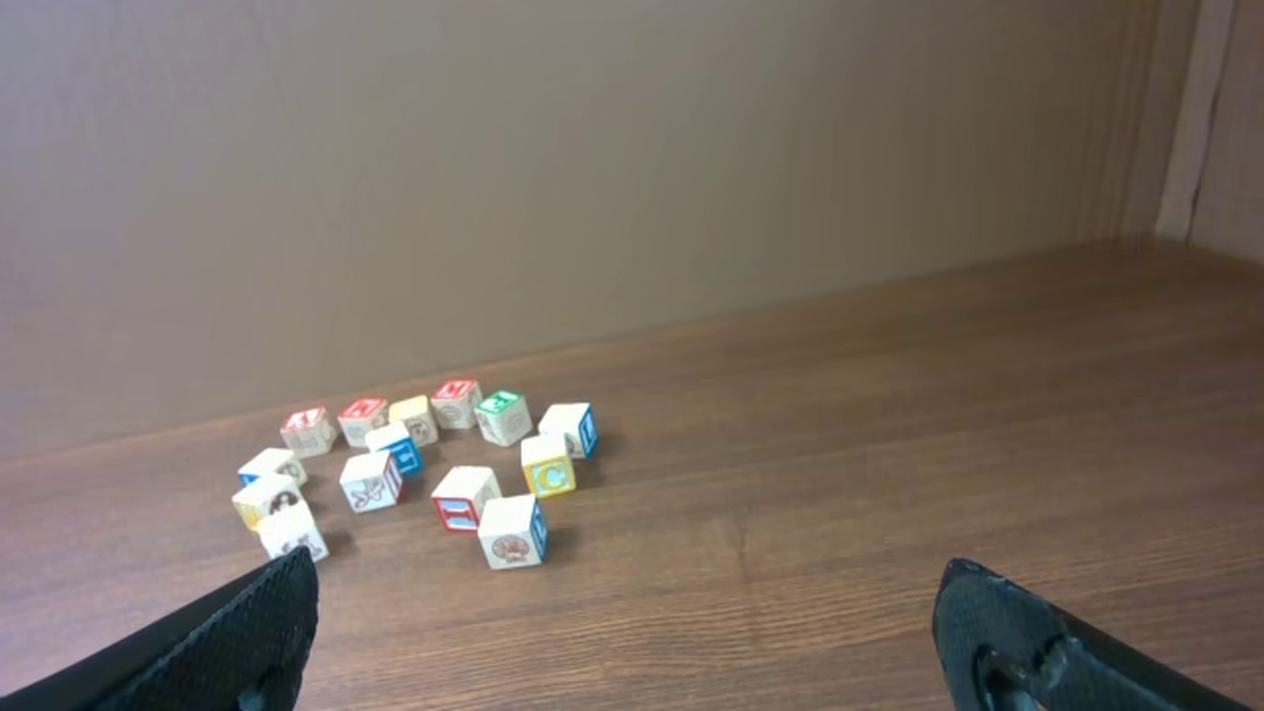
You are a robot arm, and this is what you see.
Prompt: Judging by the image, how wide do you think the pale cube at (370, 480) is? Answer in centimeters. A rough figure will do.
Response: About 4 cm.

